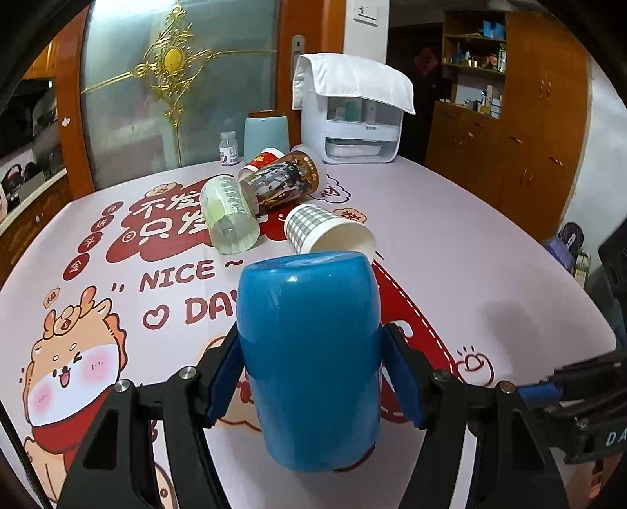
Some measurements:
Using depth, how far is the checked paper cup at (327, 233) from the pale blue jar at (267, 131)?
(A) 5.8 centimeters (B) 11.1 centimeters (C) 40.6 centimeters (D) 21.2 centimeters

C

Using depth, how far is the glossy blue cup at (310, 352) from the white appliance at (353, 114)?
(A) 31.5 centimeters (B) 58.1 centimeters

B

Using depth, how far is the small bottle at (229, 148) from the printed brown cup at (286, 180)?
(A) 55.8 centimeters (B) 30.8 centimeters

B

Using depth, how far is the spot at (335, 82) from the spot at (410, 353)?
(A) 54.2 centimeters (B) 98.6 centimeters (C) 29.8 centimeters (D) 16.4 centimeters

A

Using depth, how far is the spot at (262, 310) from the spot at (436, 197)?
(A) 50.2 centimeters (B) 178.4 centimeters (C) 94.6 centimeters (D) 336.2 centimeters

A

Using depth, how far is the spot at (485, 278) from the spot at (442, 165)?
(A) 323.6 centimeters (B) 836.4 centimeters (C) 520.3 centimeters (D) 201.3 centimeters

D

